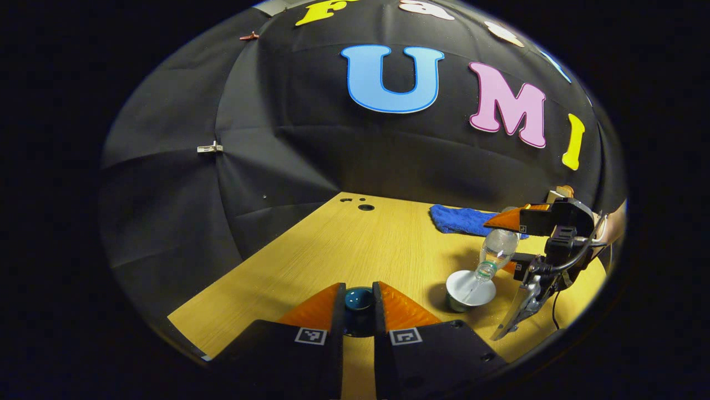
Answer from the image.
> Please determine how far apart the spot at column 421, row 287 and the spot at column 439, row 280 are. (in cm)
4.0 centimetres
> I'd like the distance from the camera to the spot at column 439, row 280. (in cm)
26.5 centimetres
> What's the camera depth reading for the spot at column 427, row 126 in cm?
49.3 centimetres
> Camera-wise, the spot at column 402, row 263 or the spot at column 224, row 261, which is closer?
the spot at column 402, row 263
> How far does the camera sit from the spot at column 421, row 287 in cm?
25.3 centimetres
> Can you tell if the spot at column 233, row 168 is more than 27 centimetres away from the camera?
yes
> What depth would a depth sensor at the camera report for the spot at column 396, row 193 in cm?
64.2 centimetres
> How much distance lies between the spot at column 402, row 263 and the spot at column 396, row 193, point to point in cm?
37.1 centimetres
